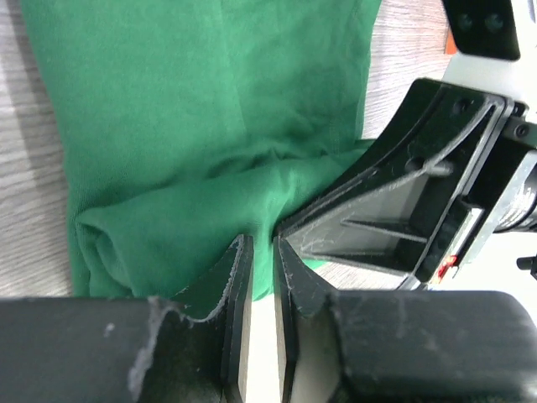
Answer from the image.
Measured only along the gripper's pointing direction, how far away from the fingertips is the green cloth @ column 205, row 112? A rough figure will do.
About 5 centimeters, forward only.

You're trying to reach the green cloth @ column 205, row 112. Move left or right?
Left, judging by the image.

